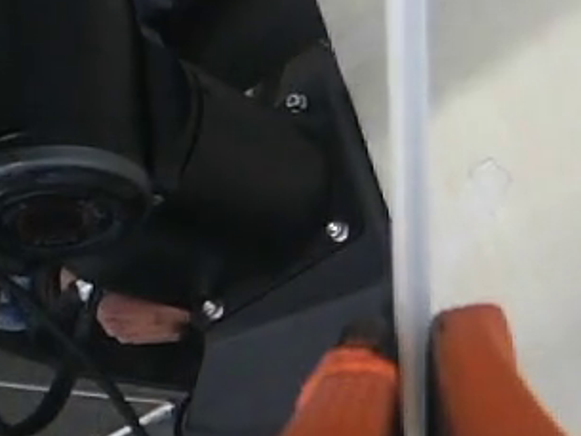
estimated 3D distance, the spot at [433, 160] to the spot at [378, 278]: 6 cm
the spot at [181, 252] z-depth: 41 cm
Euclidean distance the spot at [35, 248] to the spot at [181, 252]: 8 cm
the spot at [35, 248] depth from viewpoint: 35 cm
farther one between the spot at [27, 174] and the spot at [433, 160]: the spot at [433, 160]
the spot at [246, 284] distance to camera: 45 cm
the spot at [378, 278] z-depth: 41 cm
